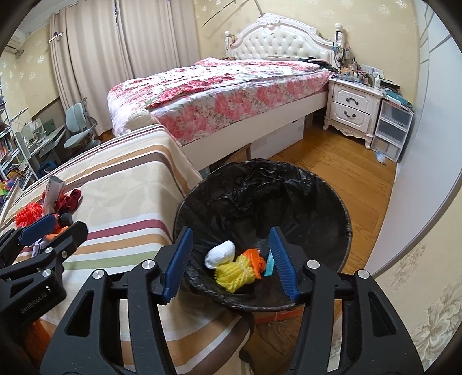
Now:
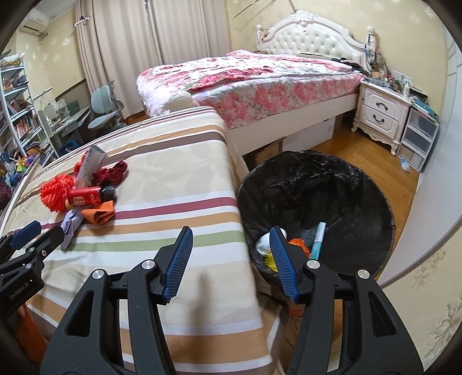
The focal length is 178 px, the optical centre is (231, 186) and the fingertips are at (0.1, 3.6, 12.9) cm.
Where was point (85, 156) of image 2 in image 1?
[47, 186]
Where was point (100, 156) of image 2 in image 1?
[58, 185]
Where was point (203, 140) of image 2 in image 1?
[145, 161]
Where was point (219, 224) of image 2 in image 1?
[141, 245]
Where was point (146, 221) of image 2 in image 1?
[92, 243]
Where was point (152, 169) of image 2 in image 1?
[100, 195]
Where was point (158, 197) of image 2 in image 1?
[101, 221]
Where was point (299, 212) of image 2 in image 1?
[253, 222]
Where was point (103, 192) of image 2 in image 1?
[61, 218]
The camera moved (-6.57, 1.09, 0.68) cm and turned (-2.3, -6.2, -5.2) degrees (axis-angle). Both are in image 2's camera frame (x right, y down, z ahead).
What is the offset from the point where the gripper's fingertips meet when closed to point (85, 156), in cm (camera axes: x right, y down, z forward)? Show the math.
Match in image 1: (47, 186)
Lens distortion: too large to triangulate
Estimated depth ~ 20.0 cm
Right of the camera ~ -22.2 cm
Down from the camera ~ -4.5 cm
Offset = (right, down, depth) - fingertips = (-22.2, -4.5, 20.0) - (0.1, 3.6, 12.9) = (-22.3, -8.1, 7.1) cm
Would the fingertips close on that exact spot? no
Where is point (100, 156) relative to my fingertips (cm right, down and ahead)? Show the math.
Match in image 1: (58, 185)
Lens distortion: too large to triangulate
Estimated depth ~ 20.6 cm
Right of the camera ~ -19.2 cm
Down from the camera ~ -4.4 cm
Offset = (right, down, depth) - fingertips = (-19.2, -4.4, 20.6) - (0.1, 3.6, 12.9) = (-19.3, -8.0, 7.7) cm
Would the fingertips close on that exact spot? no
